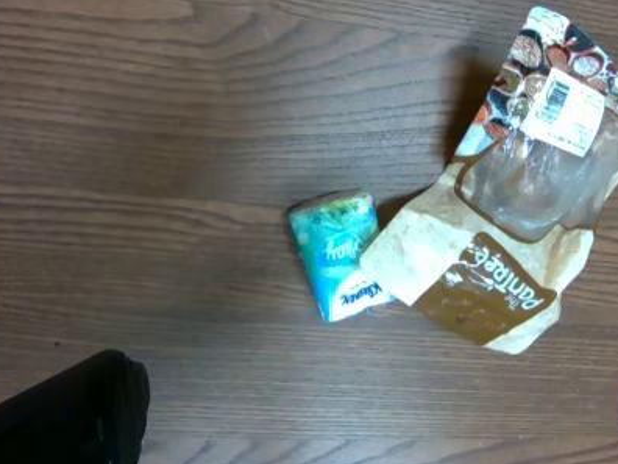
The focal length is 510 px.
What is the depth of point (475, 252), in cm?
30.5
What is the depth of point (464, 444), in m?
0.374
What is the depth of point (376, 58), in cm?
33.3
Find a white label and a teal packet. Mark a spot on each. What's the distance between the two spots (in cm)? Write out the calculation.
White label: pixel (561, 122), depth: about 29.5 cm
Teal packet: pixel (336, 225), depth: about 31.0 cm
Offset in the image plane: about 14.6 cm
Depth offset = 31.0 - 29.5 = 1.5 cm
Distance = sqrt(offset in the image plane^2 + depth offset^2) = sqrt(14.6^2 + 1.5^2) = 14.7 cm
